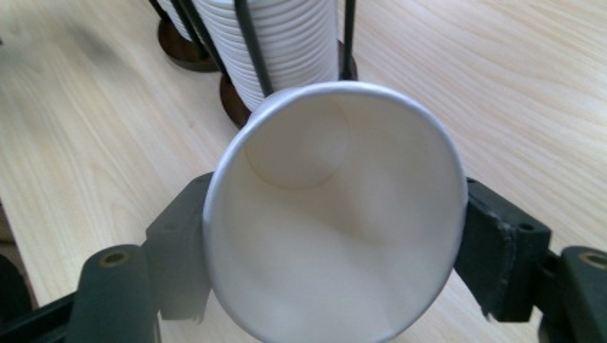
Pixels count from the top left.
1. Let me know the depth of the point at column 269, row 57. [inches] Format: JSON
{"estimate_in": 6.4}
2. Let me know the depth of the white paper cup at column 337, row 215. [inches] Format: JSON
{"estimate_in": 5.2}
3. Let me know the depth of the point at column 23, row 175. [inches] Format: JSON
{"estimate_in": 9.7}
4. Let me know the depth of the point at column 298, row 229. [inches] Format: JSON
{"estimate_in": 4.9}
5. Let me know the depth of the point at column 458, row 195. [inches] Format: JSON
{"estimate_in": 3.1}
